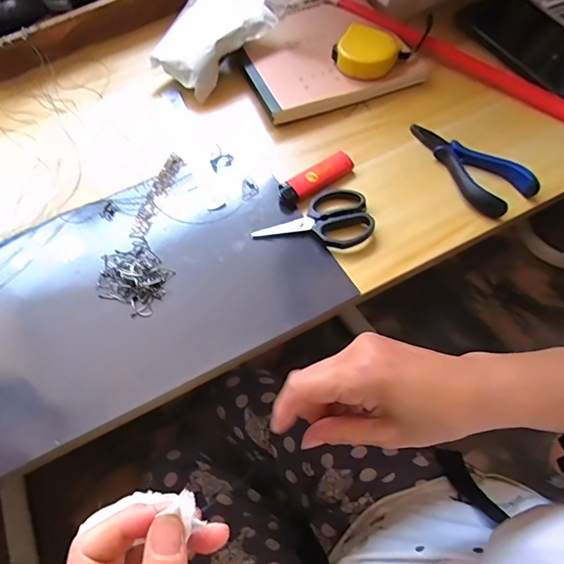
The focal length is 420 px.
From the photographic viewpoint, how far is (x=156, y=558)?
0.182 meters

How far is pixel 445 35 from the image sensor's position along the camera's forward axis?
47.8 cm

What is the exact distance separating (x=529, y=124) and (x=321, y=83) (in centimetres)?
21.4

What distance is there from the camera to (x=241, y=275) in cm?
35.9

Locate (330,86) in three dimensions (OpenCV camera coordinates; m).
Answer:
(0.047, -0.196, 0.440)

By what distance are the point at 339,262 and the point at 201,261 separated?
11.7cm

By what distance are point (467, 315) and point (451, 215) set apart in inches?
38.18

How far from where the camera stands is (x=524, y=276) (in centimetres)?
133.2

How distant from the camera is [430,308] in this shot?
1207 millimetres

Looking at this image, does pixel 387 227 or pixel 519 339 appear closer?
pixel 387 227

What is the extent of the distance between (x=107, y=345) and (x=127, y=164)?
19.0 cm

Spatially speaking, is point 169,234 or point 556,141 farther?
point 556,141

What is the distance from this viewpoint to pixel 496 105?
461mm

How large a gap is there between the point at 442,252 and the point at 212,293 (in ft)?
0.642

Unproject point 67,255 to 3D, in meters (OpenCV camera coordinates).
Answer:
(-0.187, -0.023, 0.357)

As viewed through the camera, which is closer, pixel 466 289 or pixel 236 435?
pixel 236 435

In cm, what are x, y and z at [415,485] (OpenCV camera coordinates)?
(15.2, 23.3, 47.7)

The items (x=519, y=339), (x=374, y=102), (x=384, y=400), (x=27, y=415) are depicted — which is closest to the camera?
(x=384, y=400)

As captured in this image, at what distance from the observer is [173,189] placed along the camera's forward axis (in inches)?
15.53

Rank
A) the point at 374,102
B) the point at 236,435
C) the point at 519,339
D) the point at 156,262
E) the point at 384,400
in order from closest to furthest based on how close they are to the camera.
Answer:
the point at 384,400 < the point at 156,262 < the point at 374,102 < the point at 236,435 < the point at 519,339

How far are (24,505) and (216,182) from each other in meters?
0.971

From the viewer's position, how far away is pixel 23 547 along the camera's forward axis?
89.5 cm

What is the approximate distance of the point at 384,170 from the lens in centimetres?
41.3
